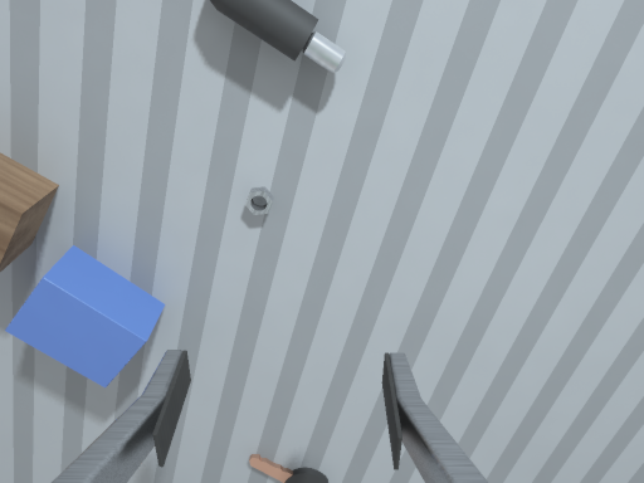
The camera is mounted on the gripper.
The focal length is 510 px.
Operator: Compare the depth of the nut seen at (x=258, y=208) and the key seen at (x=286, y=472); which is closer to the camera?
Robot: The nut
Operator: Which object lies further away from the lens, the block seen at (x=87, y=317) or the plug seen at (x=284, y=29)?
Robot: The block
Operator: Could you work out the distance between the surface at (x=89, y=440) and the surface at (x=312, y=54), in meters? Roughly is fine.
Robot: About 0.23 meters
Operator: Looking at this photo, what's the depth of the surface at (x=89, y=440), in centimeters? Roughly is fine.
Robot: About 27 centimeters
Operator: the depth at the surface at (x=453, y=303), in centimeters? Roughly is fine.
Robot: About 23 centimeters
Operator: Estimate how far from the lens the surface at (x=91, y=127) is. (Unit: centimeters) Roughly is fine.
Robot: About 19 centimeters
